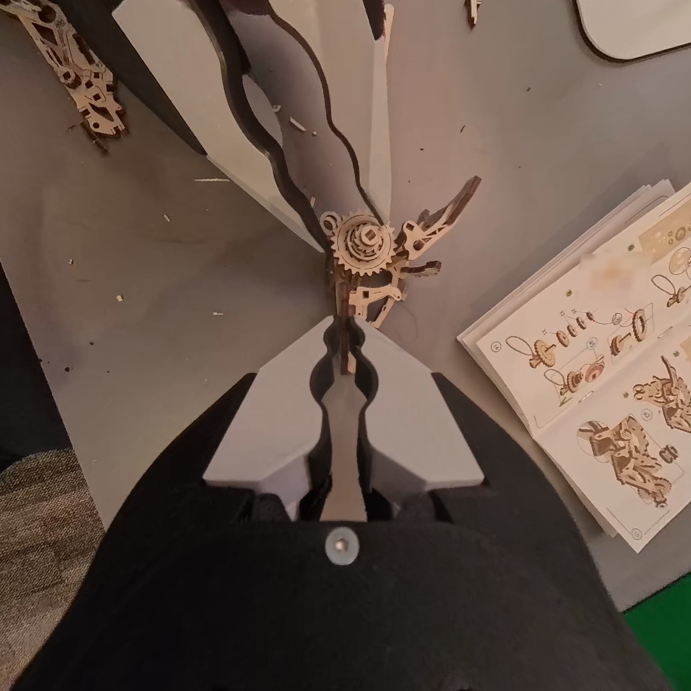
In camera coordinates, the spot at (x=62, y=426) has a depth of 0.235 m.
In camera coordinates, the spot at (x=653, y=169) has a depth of 0.196 m.
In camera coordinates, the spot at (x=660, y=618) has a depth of 0.193 m.
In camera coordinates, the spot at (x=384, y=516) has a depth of 0.194 m.
